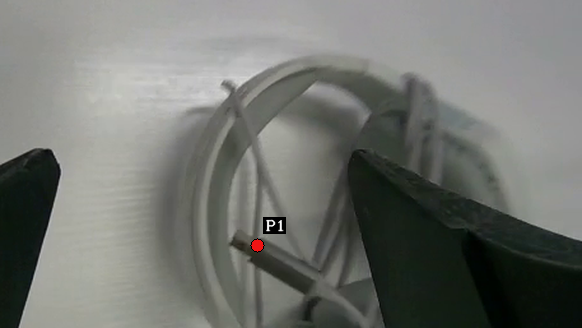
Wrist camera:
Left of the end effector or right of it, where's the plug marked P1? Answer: Right
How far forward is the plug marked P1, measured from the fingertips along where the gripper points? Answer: Approximately 1.9 cm
